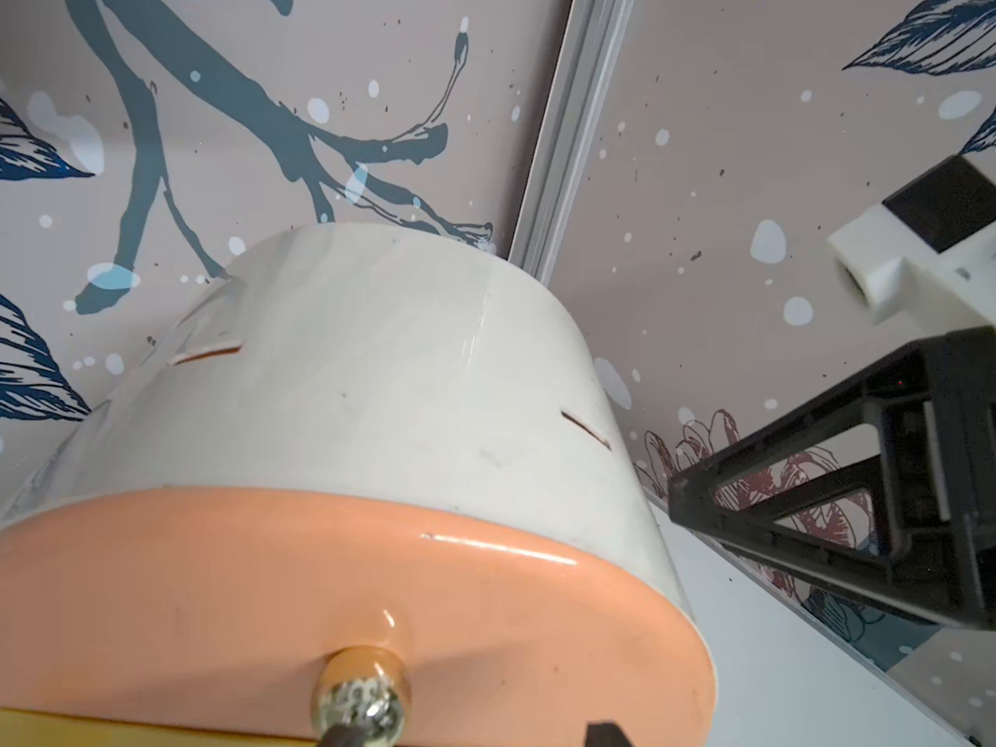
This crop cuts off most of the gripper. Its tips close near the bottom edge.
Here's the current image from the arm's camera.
Input: Determine if the metal knob is positioned left of the end effector.
Output: Yes
